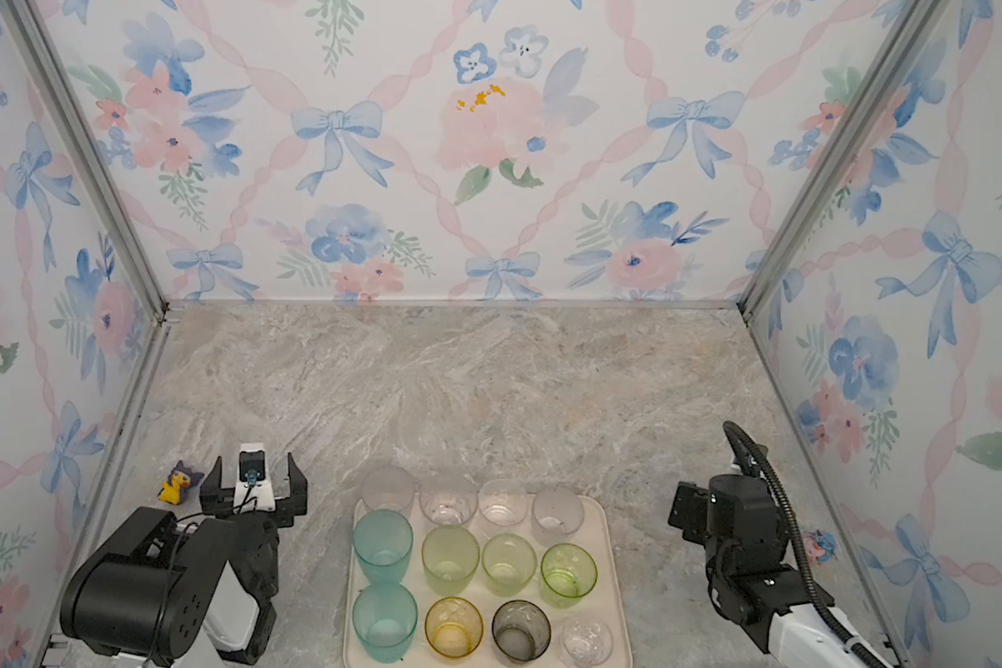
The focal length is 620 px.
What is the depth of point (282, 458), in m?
1.023
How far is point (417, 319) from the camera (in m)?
1.226
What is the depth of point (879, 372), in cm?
93.6
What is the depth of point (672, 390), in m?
1.117
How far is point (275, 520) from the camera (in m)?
0.813
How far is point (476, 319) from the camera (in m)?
1.234
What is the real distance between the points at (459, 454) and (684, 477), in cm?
36.6
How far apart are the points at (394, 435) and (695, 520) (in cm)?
47.8
